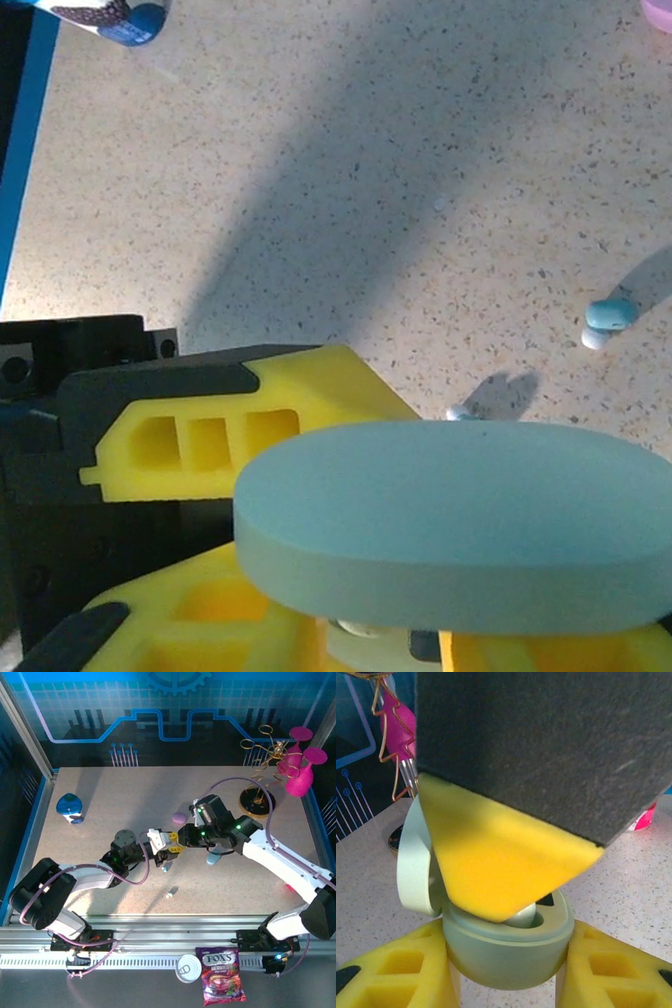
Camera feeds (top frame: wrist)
Tell me the horizontal and vertical moves to align the end effector with the lid seen at (x=465, y=523).
1. right: 0.3 inches / up: 1.1 inches
2. right: 0.3 inches / down: 1.1 inches
=> 1. right: 0.3 inches / up: 1.1 inches
How far away does the lid seen at (x=465, y=523) sit from the point where this was shot?
1. 2.4 inches
2. 3.6 inches
=> 1. 2.4 inches
